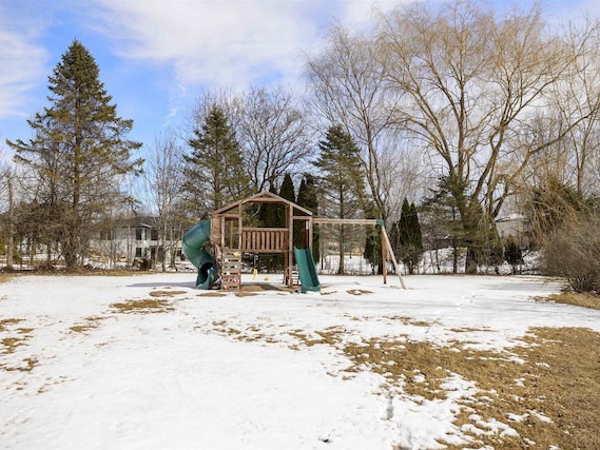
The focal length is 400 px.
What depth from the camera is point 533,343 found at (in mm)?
5988

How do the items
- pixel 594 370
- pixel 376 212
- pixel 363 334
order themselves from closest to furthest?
1. pixel 594 370
2. pixel 363 334
3. pixel 376 212

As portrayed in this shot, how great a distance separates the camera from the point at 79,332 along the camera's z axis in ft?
20.7

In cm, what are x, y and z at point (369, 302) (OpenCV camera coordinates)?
(165, 186, 963)

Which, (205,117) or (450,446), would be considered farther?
(205,117)

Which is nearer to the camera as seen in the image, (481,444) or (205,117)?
(481,444)

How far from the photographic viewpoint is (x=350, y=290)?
11.7m

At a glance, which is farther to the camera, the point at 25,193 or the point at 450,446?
the point at 25,193

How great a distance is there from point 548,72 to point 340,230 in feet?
39.3

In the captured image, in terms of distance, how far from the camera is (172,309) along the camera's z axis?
28.2 ft

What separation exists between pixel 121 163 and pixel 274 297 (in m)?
13.0

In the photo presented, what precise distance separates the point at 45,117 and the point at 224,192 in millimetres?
9224

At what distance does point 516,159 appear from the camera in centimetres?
1901

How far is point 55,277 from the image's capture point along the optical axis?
50.0ft

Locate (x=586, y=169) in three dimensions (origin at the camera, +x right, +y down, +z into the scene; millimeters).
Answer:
(14231, -2768, 20273)

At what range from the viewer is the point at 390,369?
15.8ft

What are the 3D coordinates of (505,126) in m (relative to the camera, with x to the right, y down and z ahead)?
(9.84, -4.69, 19.49)

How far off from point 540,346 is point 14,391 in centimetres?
652

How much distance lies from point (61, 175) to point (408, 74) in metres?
17.3

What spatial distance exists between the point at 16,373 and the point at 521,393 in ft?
17.7

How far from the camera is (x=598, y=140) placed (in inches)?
797

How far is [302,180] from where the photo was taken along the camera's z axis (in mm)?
24677

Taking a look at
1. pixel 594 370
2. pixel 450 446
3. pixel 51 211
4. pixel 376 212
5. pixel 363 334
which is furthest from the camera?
pixel 376 212
